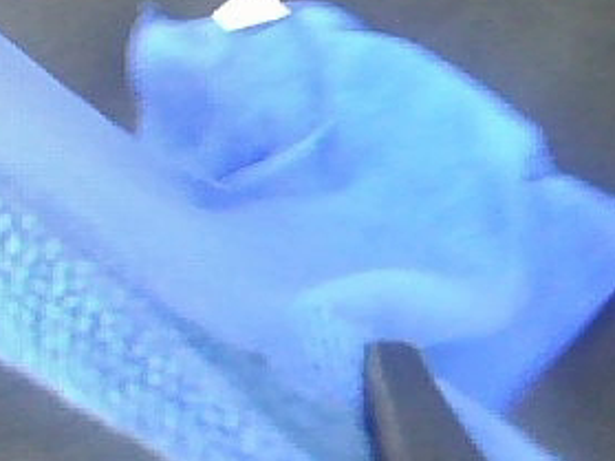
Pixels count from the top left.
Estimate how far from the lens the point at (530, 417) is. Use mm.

502 mm, roughly.

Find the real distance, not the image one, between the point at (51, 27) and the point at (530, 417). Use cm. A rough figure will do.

It's about 33 cm.

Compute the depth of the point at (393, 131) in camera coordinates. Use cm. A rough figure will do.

Close to 53 cm.

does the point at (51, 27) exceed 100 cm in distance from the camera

no

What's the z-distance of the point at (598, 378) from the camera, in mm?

504 mm.

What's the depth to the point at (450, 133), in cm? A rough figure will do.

The camera is 53 cm from the point at (450, 133).

